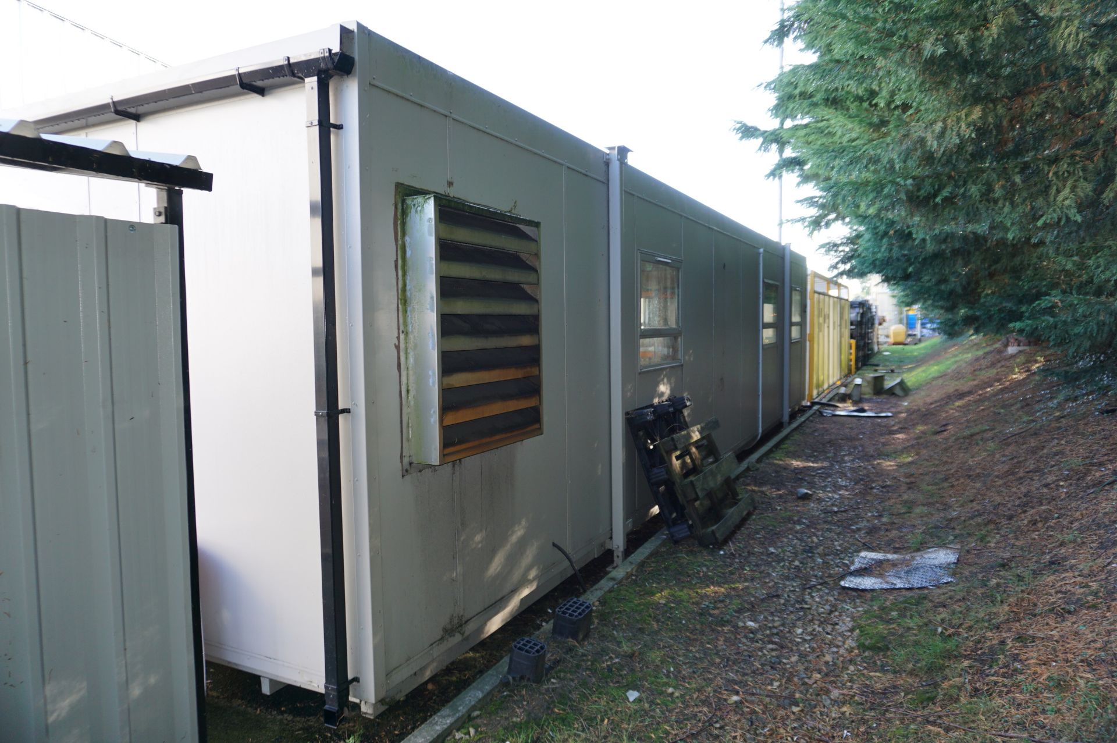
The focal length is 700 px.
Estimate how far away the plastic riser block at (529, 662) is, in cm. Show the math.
Endpoints: (526, 637), (527, 681)
Physical span: about 20.9 cm
Apparent span = sqrt((527 - 526)^2 + (681 - 637)^2) = 44 px
Distance = focal length * physical span / apparent span = 700 * 20.9 / 44 = 332.5 cm
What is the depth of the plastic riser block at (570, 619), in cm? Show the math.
Endpoints: (578, 597), (578, 642)
Physical span: about 24.0 cm
Apparent span = 642 - 597 = 45 px
Distance = focal length * physical span / apparent span = 700 * 24.0 / 45 = 373.3 cm
